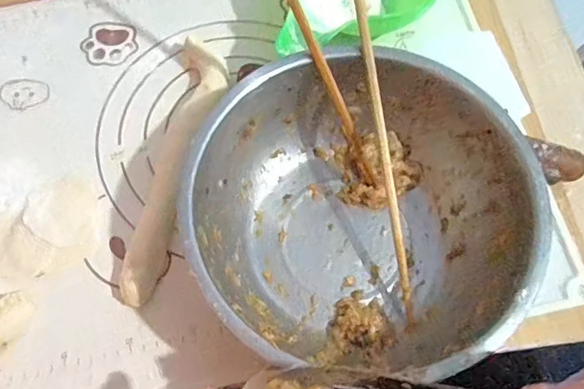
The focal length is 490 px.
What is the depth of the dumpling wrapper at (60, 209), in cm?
38.6
